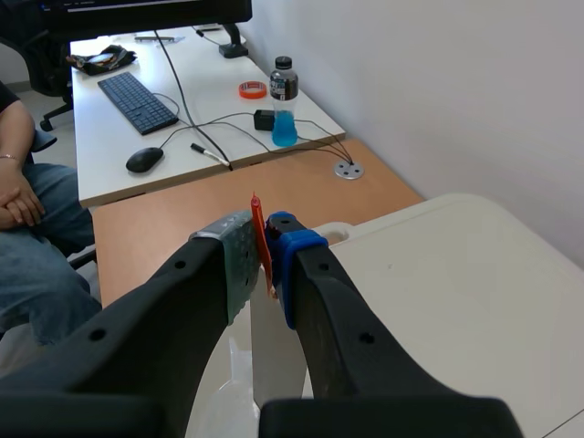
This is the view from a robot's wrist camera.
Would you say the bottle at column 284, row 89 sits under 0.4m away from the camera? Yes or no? No
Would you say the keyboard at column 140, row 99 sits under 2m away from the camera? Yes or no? Yes
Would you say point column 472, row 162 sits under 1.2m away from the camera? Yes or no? Yes
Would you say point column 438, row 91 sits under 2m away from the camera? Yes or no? Yes
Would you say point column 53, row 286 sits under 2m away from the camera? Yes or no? Yes
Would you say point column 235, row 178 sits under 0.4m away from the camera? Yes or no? No
